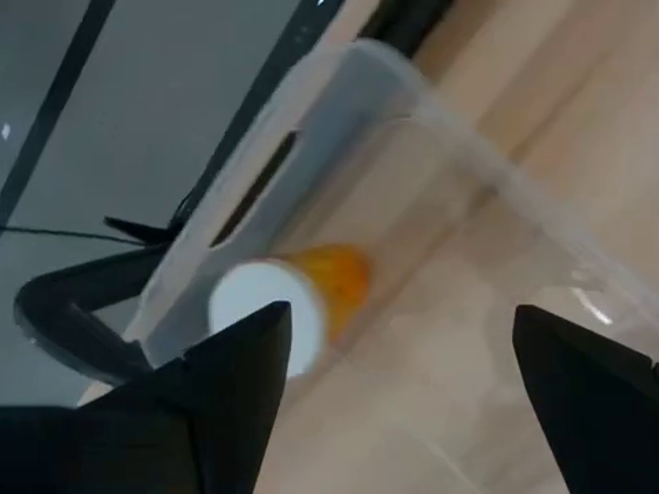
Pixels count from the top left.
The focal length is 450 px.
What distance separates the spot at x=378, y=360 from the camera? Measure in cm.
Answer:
Its depth is about 22.3 cm.
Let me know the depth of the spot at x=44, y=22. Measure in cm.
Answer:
About 131.6 cm from the camera.
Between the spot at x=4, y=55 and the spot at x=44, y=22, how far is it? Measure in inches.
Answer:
Somewhere around 7.1 in.
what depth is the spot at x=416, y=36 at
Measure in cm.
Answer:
I'd say 18.1 cm.
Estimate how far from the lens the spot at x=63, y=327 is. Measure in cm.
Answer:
Roughly 24.7 cm from the viewpoint.
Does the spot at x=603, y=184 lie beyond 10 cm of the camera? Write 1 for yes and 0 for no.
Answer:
1
